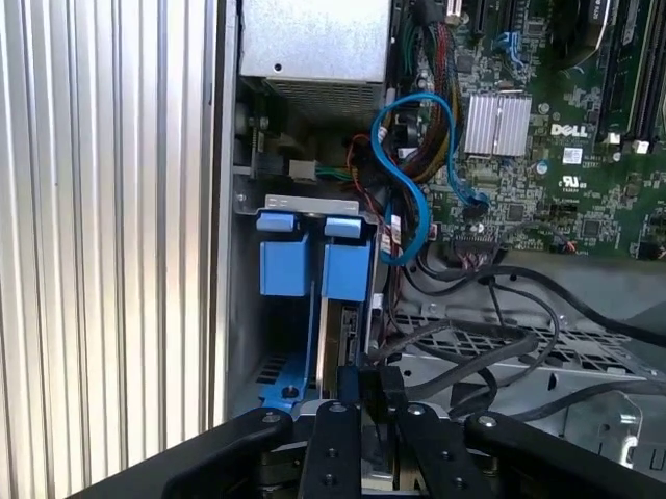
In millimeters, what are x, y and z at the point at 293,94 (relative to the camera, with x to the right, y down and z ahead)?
(-20, -79, 202)

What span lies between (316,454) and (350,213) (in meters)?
0.121

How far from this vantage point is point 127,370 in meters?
0.391

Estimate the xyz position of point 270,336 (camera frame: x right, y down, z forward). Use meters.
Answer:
(-0.046, 0.059, 0.296)

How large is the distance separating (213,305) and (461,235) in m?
0.204

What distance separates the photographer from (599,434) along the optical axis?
0.700ft

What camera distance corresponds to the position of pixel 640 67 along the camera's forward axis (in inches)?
10.70

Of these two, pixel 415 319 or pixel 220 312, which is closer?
pixel 220 312

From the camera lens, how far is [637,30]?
271mm

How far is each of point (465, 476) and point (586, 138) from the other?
0.302 meters

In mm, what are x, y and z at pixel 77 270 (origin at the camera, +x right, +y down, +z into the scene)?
(-240, 16, 382)

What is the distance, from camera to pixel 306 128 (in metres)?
0.282

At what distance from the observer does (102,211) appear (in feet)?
1.207

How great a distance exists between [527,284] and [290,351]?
0.649 ft

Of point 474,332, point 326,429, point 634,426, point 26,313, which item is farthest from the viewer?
point 26,313

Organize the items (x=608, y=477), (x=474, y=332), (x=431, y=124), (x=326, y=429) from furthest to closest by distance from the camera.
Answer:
(x=474, y=332) → (x=431, y=124) → (x=326, y=429) → (x=608, y=477)

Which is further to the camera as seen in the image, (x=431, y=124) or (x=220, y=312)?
(x=431, y=124)

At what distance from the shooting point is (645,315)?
0.887 feet

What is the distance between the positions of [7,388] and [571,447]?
505 mm

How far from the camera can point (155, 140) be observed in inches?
13.92

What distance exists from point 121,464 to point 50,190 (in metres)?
0.275

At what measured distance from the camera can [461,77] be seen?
300 millimetres

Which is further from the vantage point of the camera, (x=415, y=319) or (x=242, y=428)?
(x=415, y=319)
